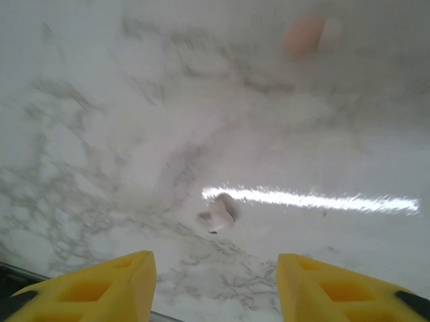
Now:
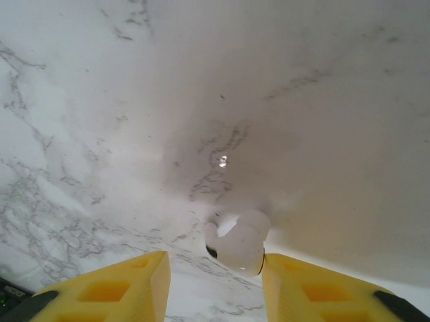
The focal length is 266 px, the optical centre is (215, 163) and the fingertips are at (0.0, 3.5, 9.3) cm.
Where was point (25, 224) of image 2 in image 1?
[52, 210]
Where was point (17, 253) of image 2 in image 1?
[35, 237]
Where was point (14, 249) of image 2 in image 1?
[33, 234]
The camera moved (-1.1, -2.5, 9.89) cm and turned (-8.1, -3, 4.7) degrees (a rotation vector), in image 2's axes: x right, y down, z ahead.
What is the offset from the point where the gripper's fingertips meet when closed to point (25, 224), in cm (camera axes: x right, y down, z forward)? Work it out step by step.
Match in image 1: (52, 210)
Lens distortion: small
Corrected for the turn = (52, 210) rotated by (8.1, 3, -4.7) degrees = (76, 183)
Shift in x = 76 - 25 = 51 px
Pixels from centre = 76 - 215 = -139 px
Depth = (focal length × move right - pixels from centre × move ahead) / shift = (266 × (-1.1) - (-139) × 9.89) / 51 = (-292.6 - (-1374.71)) / 51 = 1082.11 / 51 = 21.2 cm
Right of the camera ≈ -15.3 cm
Down from the camera ≈ 5.0 cm
From the fingertips = (right, down, depth) - fingertips = (-15.3, 5.0, 21.2) - (0.0, 3.5, 9.3) = (-15.3, 1.5, 11.9) cm
If I closed now, would that point be between the fingertips? no
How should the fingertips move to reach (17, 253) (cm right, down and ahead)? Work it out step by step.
Match in image 1: (35, 237)
Lens distortion: small
Corrected for the turn = (35, 237) rotated by (8.1, 3, -4.7) degrees = (64, 209)
Shift in x = 64 - 17 = 47 px
Pixels from centre = 64 - 215 = -151 px
Depth = (focal length × move right - pixels from centre × move ahead) / shift = (266 × (-1.1) - (-151) × 9.89) / 47 = (-292.6 - (-1493.39)) / 47 = 1200.79 / 47 = 25.5 cm
Right of the camera ≈ -19.1 cm
Down from the camera ≈ 8.8 cm
From the fingertips = (right, down, depth) - fingertips = (-19.1, 8.8, 25.5) - (0.0, 3.5, 9.3) = (-19.1, 5.3, 16.2) cm
If I closed now, would that point be between the fingertips? no
